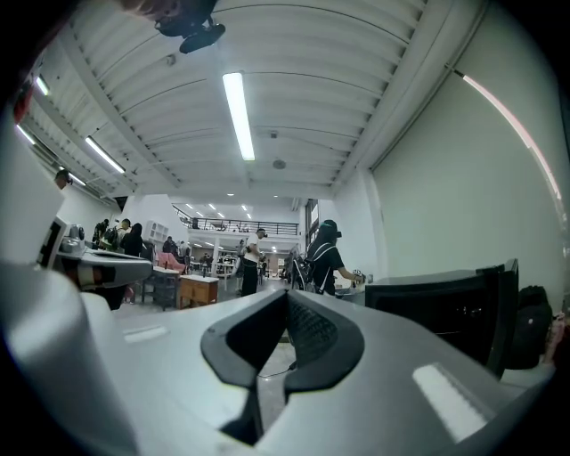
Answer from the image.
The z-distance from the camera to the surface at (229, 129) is 1.65 metres.
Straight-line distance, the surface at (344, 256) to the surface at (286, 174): 1.96 metres.
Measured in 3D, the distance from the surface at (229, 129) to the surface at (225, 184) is 1.40 metres.
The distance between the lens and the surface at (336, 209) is 2.79 metres.
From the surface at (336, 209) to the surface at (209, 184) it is 2.92 metres.
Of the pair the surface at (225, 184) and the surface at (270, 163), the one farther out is the surface at (225, 184).
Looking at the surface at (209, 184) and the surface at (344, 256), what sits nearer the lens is the surface at (344, 256).
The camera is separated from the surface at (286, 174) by 2.64 metres.
